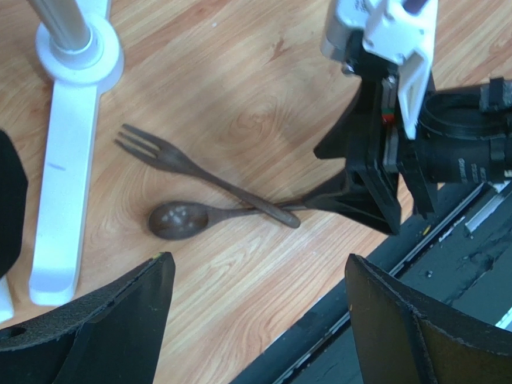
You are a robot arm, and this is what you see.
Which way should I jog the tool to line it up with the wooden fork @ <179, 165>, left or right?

left

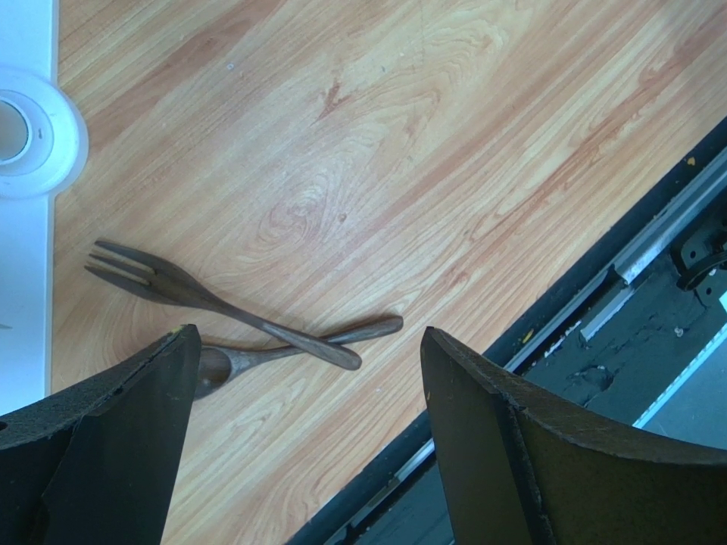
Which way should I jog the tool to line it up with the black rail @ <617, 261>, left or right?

right

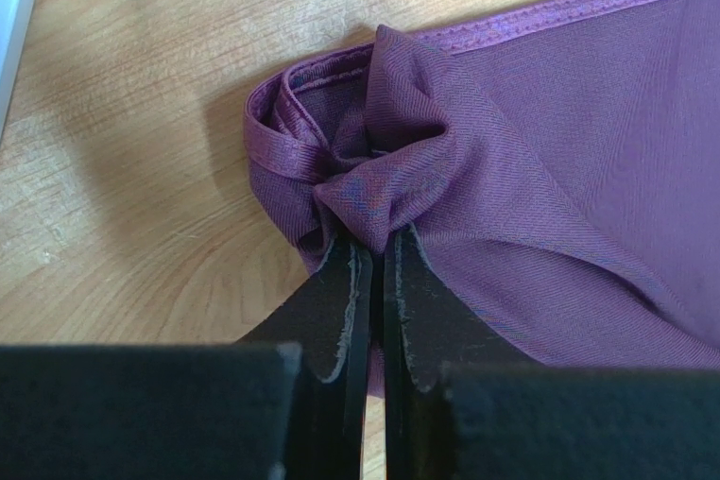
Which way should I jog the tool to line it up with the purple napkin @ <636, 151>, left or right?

right

